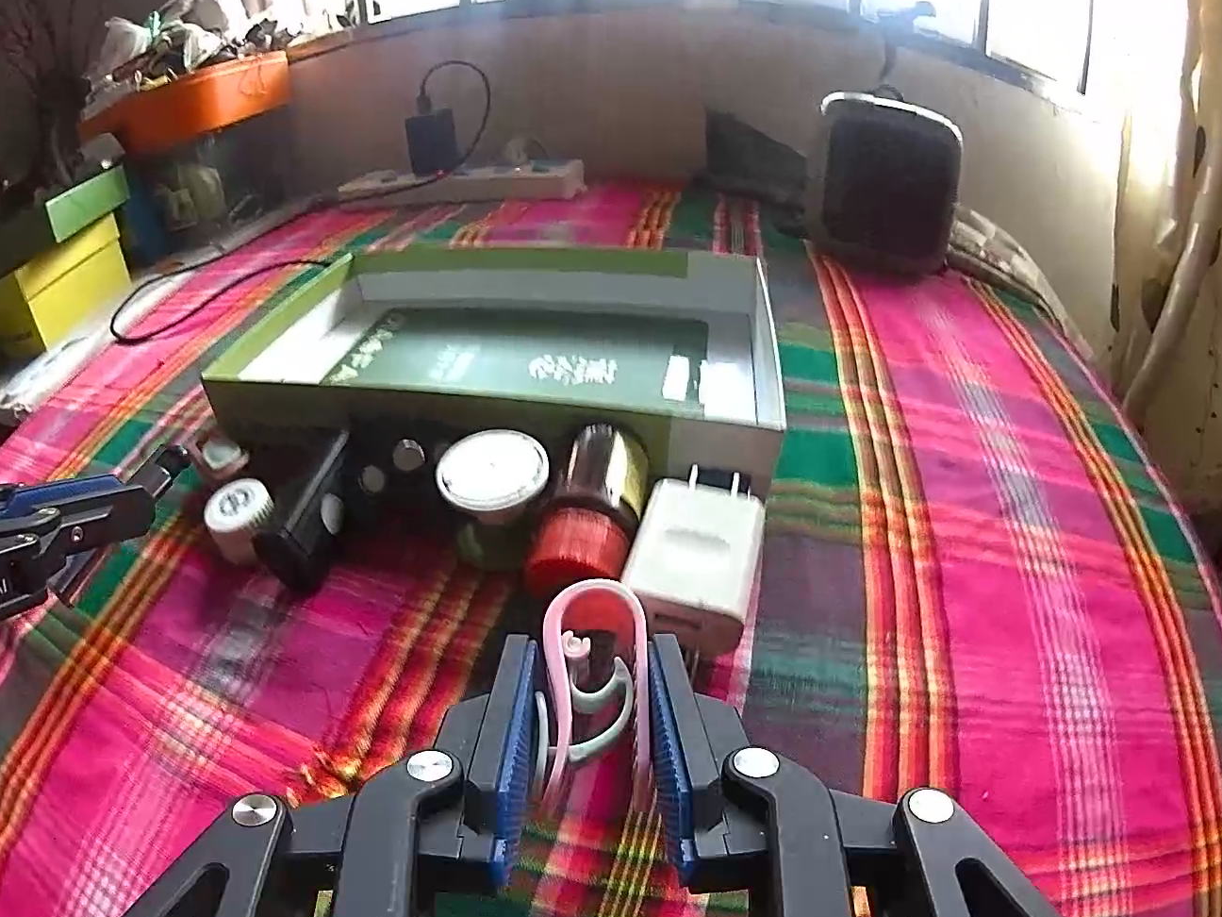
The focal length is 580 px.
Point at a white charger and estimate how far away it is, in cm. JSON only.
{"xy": [697, 544], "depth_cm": 14.7}
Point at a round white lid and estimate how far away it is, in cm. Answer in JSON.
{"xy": [492, 468], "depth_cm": 17.4}
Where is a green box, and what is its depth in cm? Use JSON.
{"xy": [513, 345], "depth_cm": 28.2}
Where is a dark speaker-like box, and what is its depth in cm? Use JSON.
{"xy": [888, 176], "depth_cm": 32.6}
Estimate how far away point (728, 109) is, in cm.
47.6
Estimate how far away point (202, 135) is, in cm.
43.9
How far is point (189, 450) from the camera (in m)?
0.206
